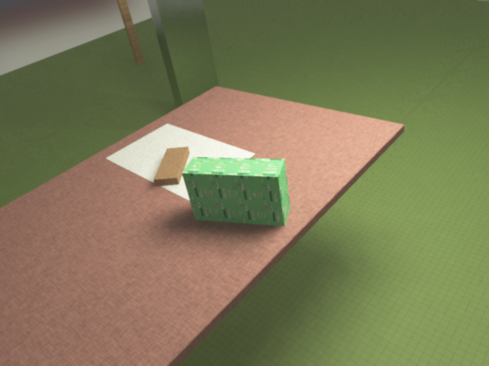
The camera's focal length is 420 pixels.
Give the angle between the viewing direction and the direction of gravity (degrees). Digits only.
55

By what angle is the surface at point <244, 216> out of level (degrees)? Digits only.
90

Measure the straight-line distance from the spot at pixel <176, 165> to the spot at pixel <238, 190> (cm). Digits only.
35.2

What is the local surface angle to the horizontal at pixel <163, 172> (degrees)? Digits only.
0

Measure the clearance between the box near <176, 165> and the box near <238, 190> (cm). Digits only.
13.0

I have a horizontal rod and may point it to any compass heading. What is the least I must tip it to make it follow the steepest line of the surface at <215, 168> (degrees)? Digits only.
0

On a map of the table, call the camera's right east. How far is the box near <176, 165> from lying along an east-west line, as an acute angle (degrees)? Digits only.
86

